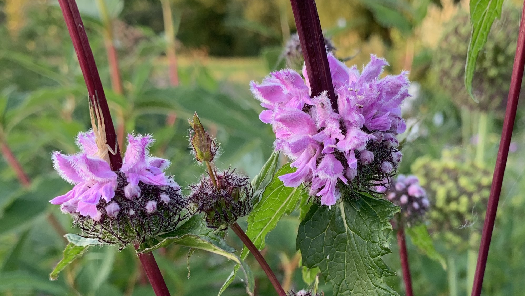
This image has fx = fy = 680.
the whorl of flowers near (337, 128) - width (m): 0.039
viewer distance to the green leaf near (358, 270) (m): 0.195
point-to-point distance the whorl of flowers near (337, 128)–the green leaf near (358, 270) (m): 0.041
